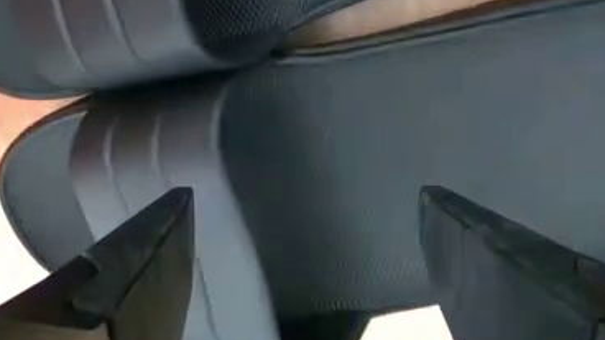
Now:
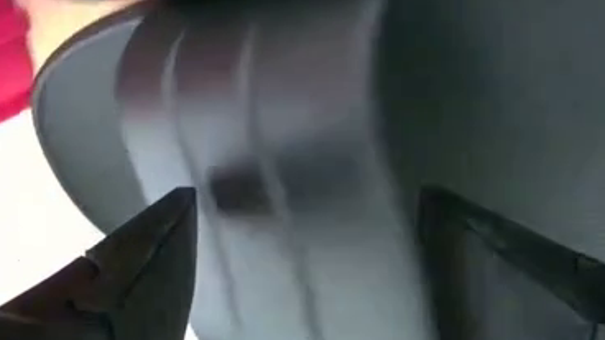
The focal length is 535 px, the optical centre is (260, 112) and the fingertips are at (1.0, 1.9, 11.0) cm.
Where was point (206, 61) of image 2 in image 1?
[129, 139]
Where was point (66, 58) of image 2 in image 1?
[29, 139]
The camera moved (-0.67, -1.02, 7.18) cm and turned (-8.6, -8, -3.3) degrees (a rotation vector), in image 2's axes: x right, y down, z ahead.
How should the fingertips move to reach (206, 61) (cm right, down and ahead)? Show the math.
Match in image 1: (129, 139)
Lens distortion: small, but the point shifts too little to triangulate reliably
Estimated depth ≈ 10.9 cm
Right of the camera = (x − centre x) × depth / focal length = (206 − 260) × 10.9 / 535 = -1.1 cm
Down from the camera = (y − centre y) × depth / focal length = (61 − 112) × 10.9 / 535 = -1.0 cm
Offset = (right, down, depth) − fingertips = (-1.1, -1.0, 10.9) − (1.0, 1.9, 11.0) = (-2.1, -2.9, -0.1) cm
If I closed now, would that point be between the fingertips? no
